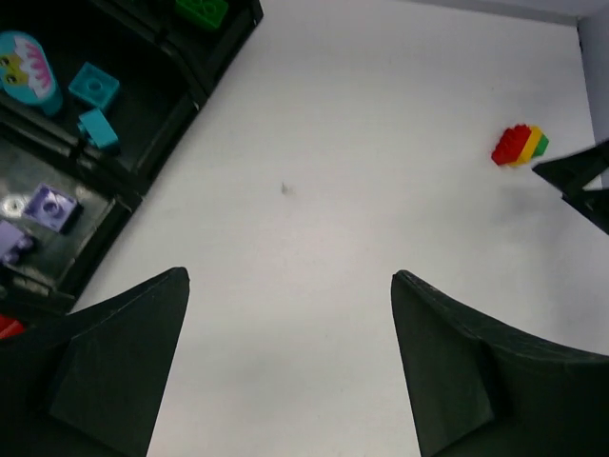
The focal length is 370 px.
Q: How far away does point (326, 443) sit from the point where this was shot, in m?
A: 0.430 m
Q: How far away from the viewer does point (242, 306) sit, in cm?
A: 40.5 cm
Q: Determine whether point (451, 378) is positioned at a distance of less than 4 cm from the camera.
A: No
